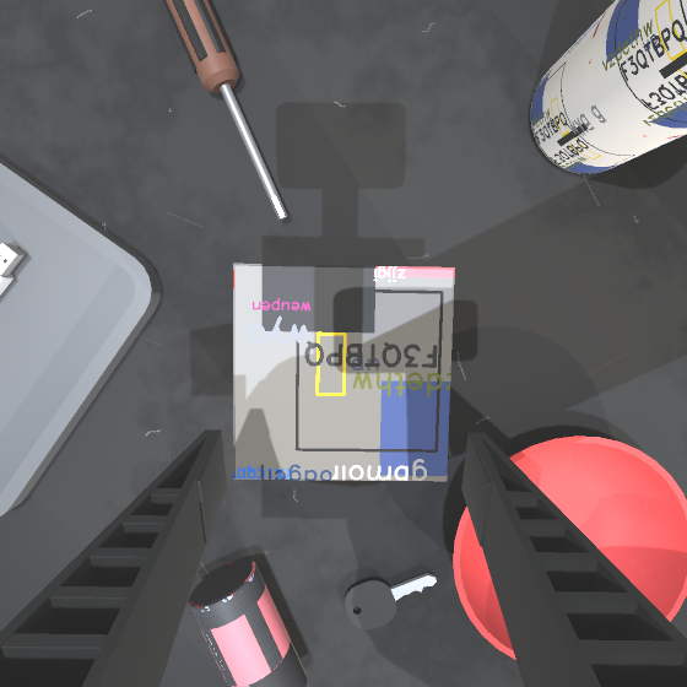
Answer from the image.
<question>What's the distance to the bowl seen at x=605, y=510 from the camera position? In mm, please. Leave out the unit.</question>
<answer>245</answer>
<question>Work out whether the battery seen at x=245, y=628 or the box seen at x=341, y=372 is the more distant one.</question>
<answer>battery</answer>
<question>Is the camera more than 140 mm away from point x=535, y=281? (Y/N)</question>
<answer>Y</answer>
